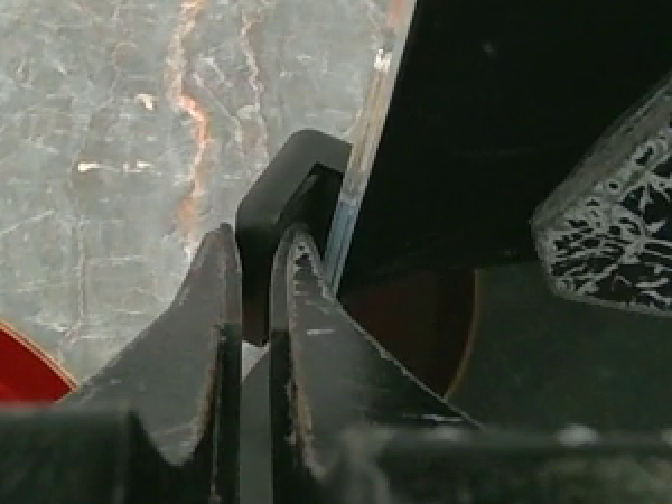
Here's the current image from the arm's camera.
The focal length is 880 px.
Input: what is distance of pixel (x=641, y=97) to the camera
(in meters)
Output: Pixel (x=641, y=97) sits about 0.106 meters away.
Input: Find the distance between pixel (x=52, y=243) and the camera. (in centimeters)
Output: Depth: 35.2 centimeters.
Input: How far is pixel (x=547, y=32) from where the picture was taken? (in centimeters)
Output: About 10.1 centimeters.
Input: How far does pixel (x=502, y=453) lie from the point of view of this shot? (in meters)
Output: 0.035 meters or so.
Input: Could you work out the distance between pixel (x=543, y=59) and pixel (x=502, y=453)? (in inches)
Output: Roughly 3.1 inches in a straight line.
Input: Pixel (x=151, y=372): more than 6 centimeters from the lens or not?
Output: yes
